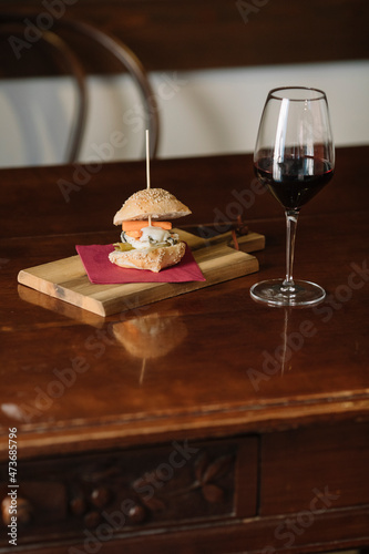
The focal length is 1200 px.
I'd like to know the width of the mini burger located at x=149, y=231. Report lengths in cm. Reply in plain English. Around 8 cm, I'd say.
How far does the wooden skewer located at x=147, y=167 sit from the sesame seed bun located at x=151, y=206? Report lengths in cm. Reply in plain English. 4 cm
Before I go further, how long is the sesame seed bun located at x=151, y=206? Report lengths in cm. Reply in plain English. About 7 cm.
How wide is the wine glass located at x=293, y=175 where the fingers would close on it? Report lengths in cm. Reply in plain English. Somewhere near 7 cm.
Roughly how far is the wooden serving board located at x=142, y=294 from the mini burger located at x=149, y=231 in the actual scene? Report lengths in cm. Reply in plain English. Around 8 cm, point to point.
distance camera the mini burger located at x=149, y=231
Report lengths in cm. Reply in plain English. Close to 125 cm.
